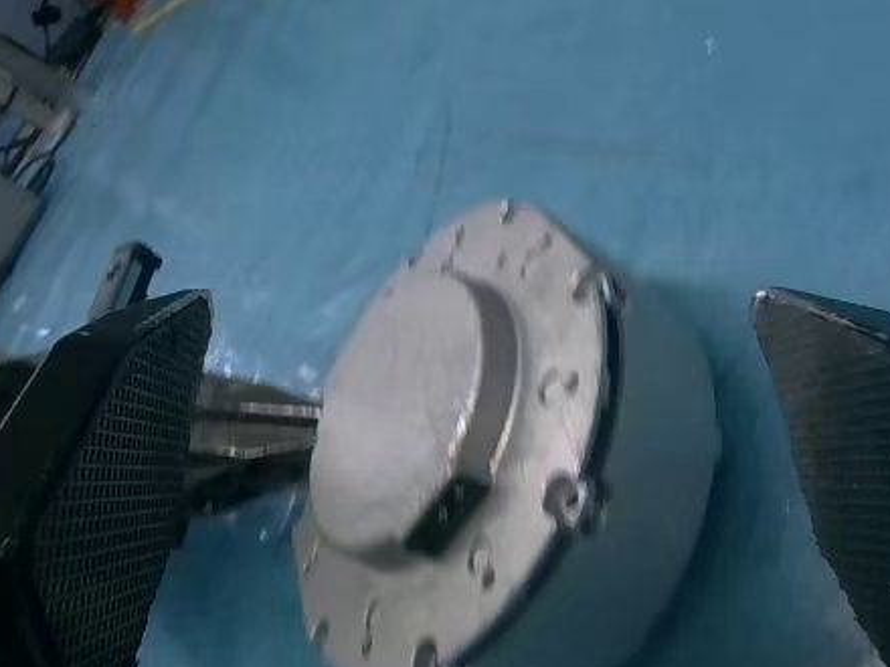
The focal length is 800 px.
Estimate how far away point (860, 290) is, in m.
0.150
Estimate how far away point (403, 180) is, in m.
0.279
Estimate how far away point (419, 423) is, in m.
0.137
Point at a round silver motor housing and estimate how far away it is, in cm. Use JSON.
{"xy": [514, 457], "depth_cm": 12.7}
